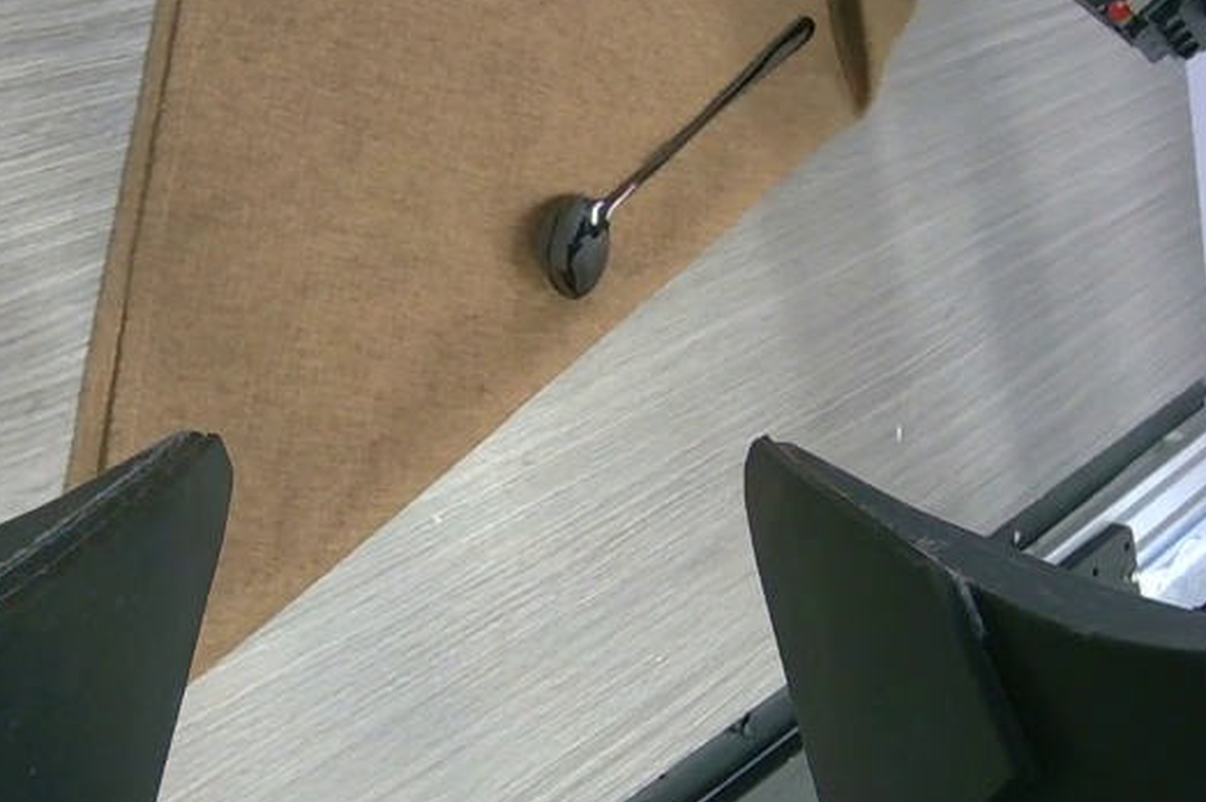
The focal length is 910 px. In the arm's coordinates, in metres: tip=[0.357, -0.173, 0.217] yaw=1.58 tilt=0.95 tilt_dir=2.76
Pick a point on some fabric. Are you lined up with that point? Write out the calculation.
Fabric: pixel (448, 1)
Where the gripper would land, going straight down: (225, 377)
Gap right in the image ≈ 0.085 m
Gap up in the image ≈ 0.145 m
Image right, in the arm's axes = (cos(yaw), sin(yaw)) = (cos(1.58), sin(1.58)) = (-0.009, 1.000)
Image up, in the arm's axes = (-sin(yaw), cos(yaw)) = (-1.000, -0.009)
Move = gap right · image right + gap up · image up = 0.085 · (-0.009, 1.000) + 0.145 · (-1.000, -0.009) = (-0.146, 0.084) m
New position = tip + move = (0.357, -0.173) + (-0.146, 0.084) = (0.211, -0.089) m
Length of the move = √((-0.146)² + 0.084²) = 0.168 m
Lined up (within 0.02 m)? 0.168 ≥ 0.02, so no
